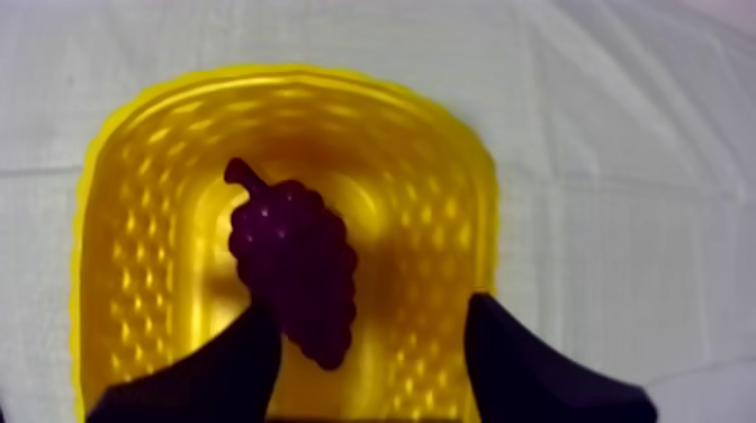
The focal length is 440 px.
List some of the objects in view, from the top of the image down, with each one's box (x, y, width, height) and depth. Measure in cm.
1. yellow plastic basket: [72, 65, 426, 356]; 24.0 cm
2. purple toy grape bunch: [225, 159, 132, 211]; 21.4 cm

